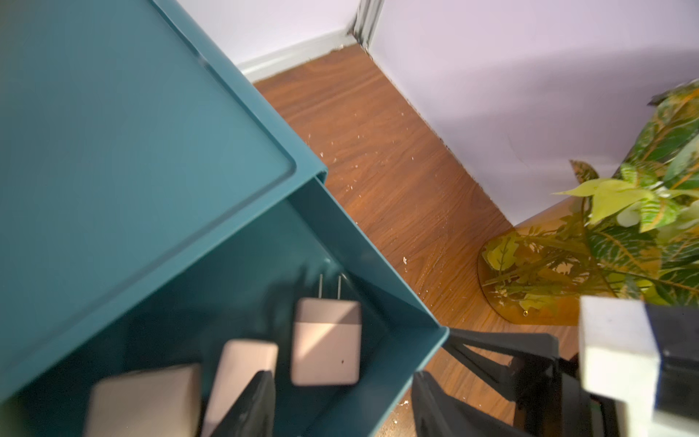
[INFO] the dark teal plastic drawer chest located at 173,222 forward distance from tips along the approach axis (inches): 1.0
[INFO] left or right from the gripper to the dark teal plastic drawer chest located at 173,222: left
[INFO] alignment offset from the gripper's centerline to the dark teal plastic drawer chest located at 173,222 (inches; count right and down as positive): -2.8, -1.8
